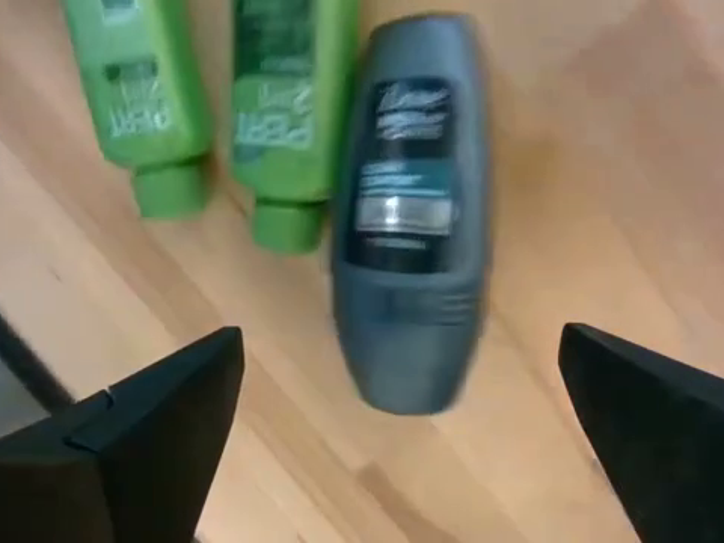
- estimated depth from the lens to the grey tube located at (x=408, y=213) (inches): 5.0
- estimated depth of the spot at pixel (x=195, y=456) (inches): 3.3
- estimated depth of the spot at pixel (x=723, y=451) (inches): 2.7
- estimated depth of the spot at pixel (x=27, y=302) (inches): 8.8
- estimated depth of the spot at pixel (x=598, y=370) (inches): 3.9
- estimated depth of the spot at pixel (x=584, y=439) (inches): 6.8
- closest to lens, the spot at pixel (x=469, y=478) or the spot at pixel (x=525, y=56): spot at pixel (x=525, y=56)
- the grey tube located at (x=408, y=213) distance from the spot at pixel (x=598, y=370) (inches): 2.3
